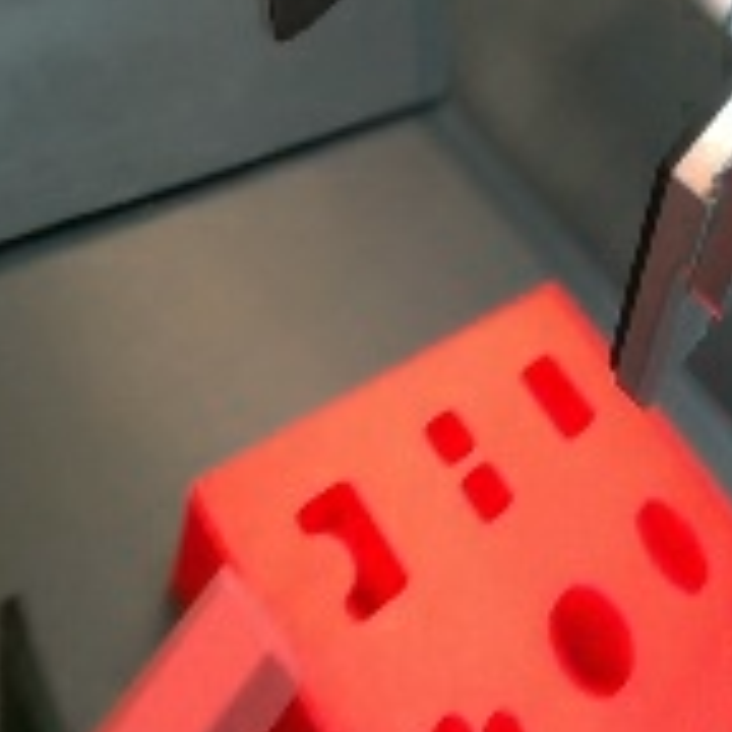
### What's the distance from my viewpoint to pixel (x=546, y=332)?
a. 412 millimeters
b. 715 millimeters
a. 412 millimeters

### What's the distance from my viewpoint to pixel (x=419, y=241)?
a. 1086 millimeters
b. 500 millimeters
b. 500 millimeters

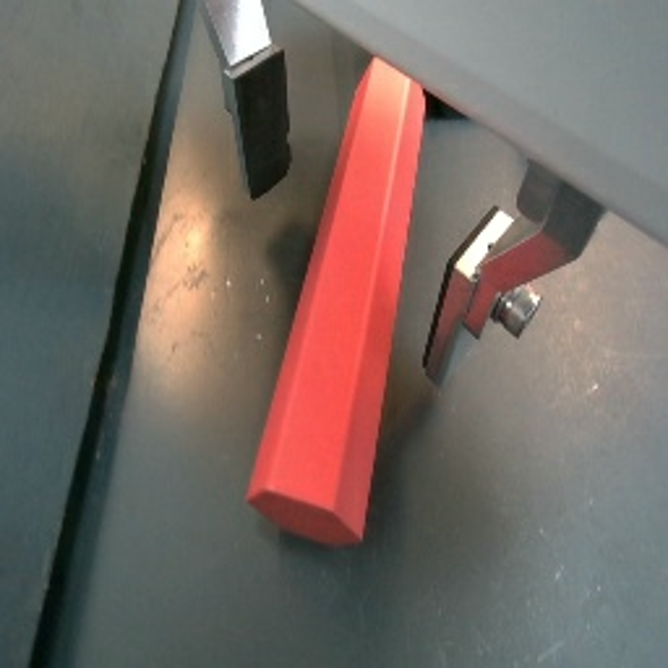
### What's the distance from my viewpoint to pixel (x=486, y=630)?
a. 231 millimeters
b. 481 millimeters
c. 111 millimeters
c. 111 millimeters

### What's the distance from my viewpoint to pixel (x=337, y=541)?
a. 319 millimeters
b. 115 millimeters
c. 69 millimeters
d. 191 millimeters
b. 115 millimeters

